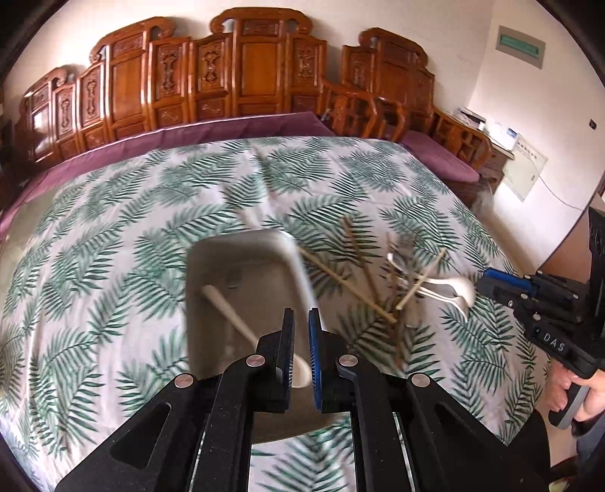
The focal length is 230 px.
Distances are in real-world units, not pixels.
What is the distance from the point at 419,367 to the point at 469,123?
71.10 inches

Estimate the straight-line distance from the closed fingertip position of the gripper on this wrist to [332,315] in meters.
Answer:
0.139

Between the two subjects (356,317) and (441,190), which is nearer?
(356,317)

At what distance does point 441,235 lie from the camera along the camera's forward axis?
38.8 cm

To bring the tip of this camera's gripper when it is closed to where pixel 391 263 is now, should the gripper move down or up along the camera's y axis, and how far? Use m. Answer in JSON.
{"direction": "up", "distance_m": 0.026}

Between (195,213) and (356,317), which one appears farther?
(195,213)

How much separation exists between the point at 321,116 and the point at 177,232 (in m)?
1.021

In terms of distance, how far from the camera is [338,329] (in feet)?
0.824

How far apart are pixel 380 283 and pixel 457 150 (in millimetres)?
1326

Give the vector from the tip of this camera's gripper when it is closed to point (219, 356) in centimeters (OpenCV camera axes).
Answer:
(-8.3, 6.4, 7.7)

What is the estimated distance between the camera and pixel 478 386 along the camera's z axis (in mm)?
206

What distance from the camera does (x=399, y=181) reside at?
49.2 centimetres

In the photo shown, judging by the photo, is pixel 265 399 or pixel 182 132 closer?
pixel 265 399

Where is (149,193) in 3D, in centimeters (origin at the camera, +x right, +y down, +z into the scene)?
(-29.2, -12.2, 36.6)

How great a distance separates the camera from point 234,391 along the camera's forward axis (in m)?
0.063

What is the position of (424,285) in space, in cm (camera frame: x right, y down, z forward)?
(17.9, 4.0, 30.6)

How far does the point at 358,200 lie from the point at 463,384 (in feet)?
1.154

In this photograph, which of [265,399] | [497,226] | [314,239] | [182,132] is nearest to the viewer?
[265,399]

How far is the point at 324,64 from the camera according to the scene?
2.997ft

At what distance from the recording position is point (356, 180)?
1.510ft

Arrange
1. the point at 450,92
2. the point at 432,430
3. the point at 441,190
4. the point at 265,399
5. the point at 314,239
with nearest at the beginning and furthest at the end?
1. the point at 432,430
2. the point at 265,399
3. the point at 314,239
4. the point at 441,190
5. the point at 450,92

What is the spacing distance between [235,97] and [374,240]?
105.9 cm

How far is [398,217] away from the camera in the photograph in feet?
1.306

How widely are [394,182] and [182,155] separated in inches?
19.69

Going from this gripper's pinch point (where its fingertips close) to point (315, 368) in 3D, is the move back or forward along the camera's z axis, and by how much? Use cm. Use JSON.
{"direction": "back", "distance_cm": 5.1}

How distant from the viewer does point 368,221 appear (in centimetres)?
37.9

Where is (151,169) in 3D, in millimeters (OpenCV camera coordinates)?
(-344, -200, 422)
